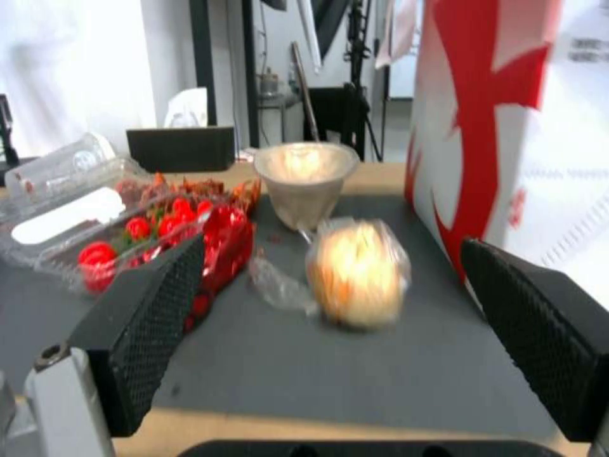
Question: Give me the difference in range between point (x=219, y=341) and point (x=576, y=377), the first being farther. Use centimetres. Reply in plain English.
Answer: How much farther point (x=219, y=341) is than point (x=576, y=377) from the camera: 18.1 cm.

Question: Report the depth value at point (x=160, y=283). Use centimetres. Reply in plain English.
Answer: In this image, the depth of point (x=160, y=283) is roughly 8.9 cm.

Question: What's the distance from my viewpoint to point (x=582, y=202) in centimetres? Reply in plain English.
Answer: The camera sees point (x=582, y=202) at a depth of 22.1 cm.

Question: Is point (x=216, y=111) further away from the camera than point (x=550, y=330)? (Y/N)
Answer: Y

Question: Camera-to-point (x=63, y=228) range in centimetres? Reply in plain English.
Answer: Point (x=63, y=228) is at a depth of 36.9 cm.

